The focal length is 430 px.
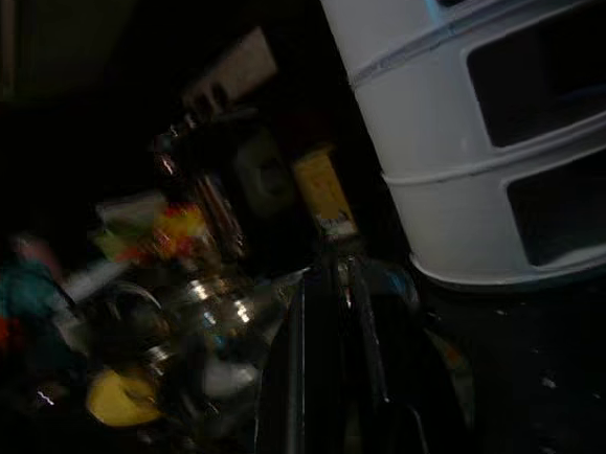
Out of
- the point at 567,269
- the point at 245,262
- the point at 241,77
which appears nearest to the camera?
the point at 567,269

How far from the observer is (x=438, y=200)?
0.356 metres

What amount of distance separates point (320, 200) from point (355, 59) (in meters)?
0.322

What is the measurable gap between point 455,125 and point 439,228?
0.092 m

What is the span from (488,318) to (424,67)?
19.7 centimetres

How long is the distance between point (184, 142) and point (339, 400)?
58.2cm

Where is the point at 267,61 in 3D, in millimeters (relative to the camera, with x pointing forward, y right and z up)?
(750, -64, 299)

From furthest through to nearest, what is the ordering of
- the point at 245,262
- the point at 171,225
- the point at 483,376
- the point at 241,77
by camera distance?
1. the point at 171,225
2. the point at 241,77
3. the point at 245,262
4. the point at 483,376

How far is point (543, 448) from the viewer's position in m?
0.215

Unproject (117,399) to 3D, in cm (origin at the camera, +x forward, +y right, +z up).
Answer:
(42.1, -18.1, -16.8)

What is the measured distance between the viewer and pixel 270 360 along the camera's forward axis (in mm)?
76

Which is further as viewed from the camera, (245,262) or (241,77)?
(241,77)

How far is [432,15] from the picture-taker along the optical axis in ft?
0.994

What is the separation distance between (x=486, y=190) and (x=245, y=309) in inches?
8.19

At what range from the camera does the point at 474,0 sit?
29.2 cm

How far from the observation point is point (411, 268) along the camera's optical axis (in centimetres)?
45.9

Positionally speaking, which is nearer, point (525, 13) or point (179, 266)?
point (525, 13)

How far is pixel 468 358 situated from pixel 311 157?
1.432 ft

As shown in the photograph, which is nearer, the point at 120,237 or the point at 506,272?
the point at 506,272

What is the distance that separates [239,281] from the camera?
0.500m

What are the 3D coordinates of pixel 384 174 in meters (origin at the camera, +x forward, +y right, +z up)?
(0.421, 0.081, 0.054)

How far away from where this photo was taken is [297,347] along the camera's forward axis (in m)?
0.073

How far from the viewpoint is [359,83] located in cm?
38.2
